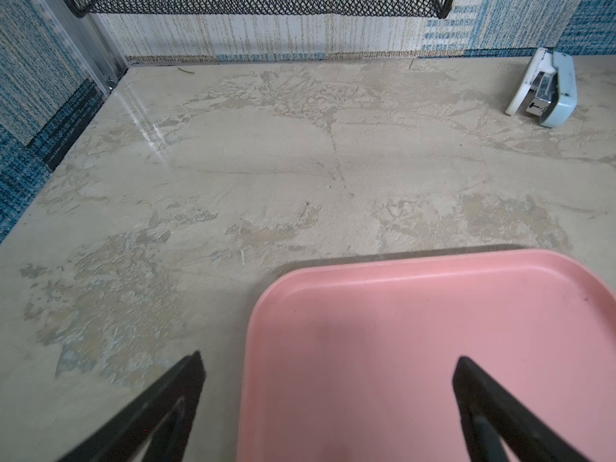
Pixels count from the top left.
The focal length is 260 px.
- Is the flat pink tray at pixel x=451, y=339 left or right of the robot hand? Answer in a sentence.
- To reach the flat pink tray at pixel x=451, y=339, the hand has to go right.
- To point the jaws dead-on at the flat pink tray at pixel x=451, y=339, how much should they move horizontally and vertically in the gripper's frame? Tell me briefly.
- Move 6.9 centimetres to the right and 3.2 centimetres down.
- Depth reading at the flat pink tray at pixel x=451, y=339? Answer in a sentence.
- Seen from the camera, the flat pink tray at pixel x=451, y=339 lies at a depth of 14.5 centimetres.
